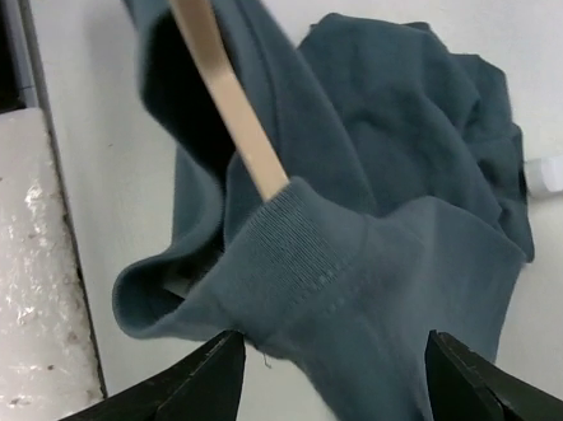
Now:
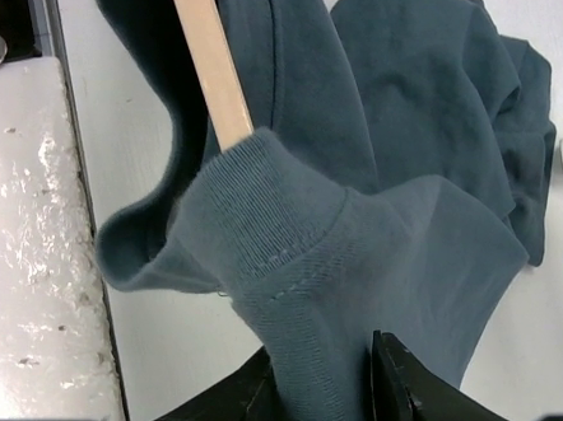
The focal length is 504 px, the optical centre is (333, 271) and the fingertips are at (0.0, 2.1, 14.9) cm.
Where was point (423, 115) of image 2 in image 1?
[397, 143]
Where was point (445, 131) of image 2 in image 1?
[421, 154]
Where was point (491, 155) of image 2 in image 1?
[469, 169]
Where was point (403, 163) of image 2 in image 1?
[388, 192]
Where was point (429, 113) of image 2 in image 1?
[403, 141]
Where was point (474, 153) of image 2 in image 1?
[453, 170]
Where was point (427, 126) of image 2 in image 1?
[403, 153]
